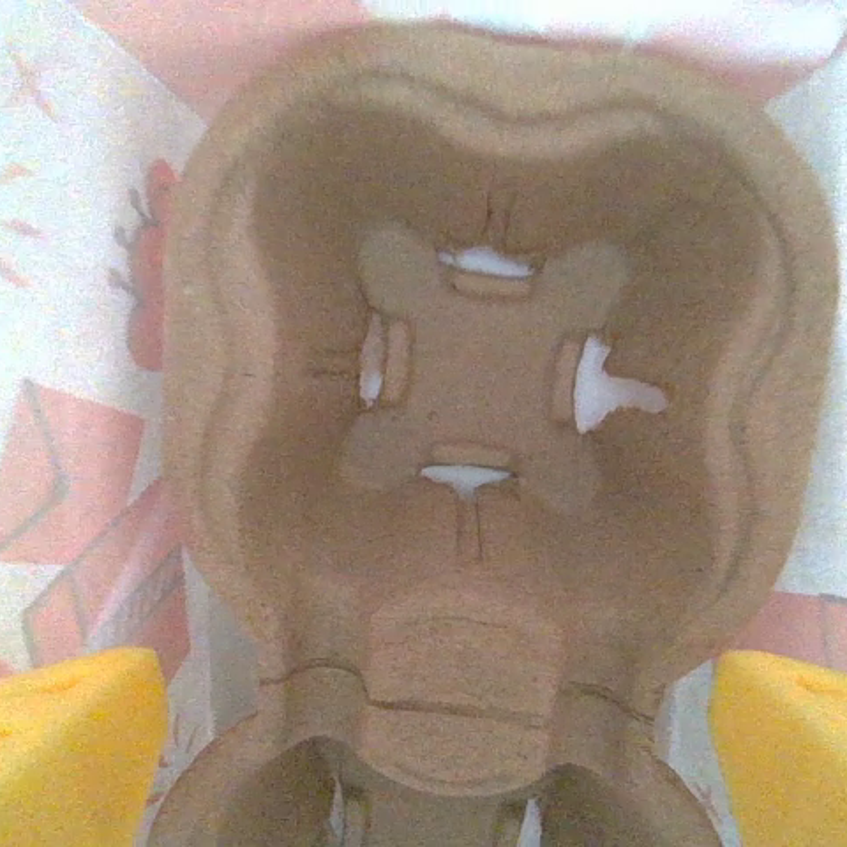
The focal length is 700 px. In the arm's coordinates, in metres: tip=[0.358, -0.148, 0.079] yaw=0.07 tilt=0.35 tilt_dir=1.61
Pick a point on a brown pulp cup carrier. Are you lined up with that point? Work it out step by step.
Brown pulp cup carrier: at (473, 653)
Spot straight below the gripper: (436, 606)
Offset right in the picture: about 0.006 m
Offset up in the picture: about -0.007 m
Picture right, in the arm's axes = (cos(yaw), sin(yaw)) = (cos(0.07), sin(0.07)) = (0.998, 0.070)
Picture up, in the arm's axes = (-sin(yaw), cos(yaw)) = (-0.070, 0.998)
Move = offset right * picture right + offset up * picture up = 0.006 * (0.998, 0.070) + (-0.007) * (-0.070, 0.998) = (0.006, -0.007) m
Target = tip + move = (0.358, -0.148) + (0.006, -0.007) = (0.364, -0.155) m
Distance to move = sqrt(0.006^2 + (-0.007)^2) = 0.009 m
Lined up (within 0.02 m)? 0.009 < 0.02, so yes
